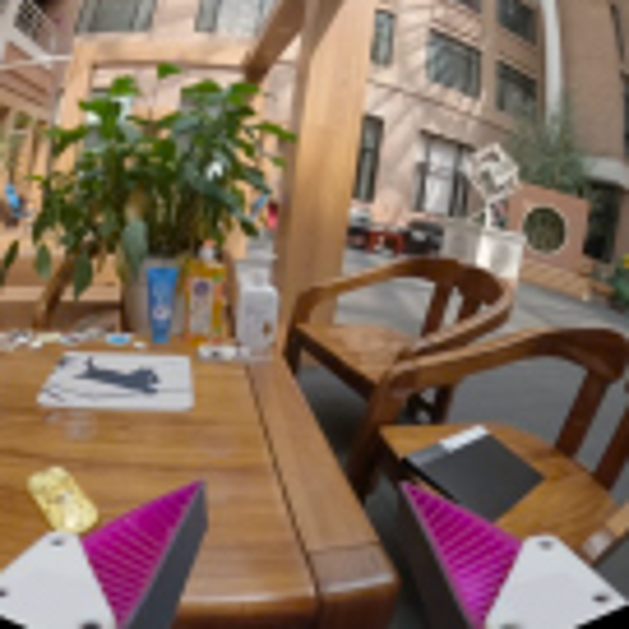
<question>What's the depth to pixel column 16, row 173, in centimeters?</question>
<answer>Its depth is about 489 cm.</answer>
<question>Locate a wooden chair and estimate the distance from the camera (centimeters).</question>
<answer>column 571, row 427, 92 cm</answer>
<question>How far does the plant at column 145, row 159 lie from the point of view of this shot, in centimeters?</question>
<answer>It's roughly 113 cm from the lens.</answer>
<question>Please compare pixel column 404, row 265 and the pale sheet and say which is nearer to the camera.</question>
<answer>That would be the pale sheet.</answer>
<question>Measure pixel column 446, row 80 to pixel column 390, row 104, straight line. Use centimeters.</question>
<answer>143 cm or so.</answer>
